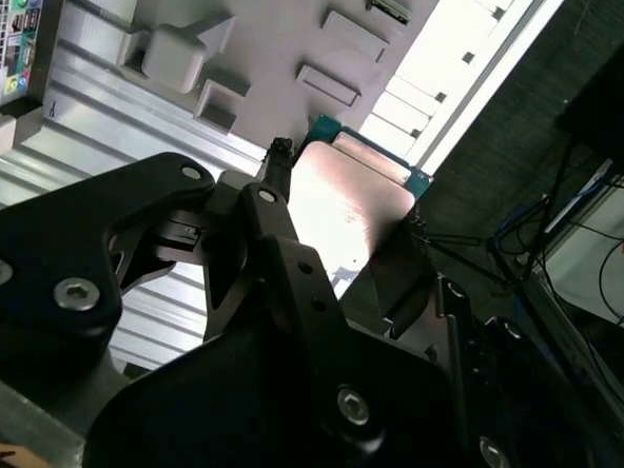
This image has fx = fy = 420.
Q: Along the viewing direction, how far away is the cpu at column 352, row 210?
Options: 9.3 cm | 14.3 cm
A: 14.3 cm
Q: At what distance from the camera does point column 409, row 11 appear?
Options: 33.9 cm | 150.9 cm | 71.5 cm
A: 33.9 cm
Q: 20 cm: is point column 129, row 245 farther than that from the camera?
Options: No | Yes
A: No
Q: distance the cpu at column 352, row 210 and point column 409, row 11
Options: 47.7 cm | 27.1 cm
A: 27.1 cm
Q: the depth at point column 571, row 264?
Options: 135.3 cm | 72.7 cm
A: 135.3 cm
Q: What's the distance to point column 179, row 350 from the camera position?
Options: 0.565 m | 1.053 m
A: 0.565 m
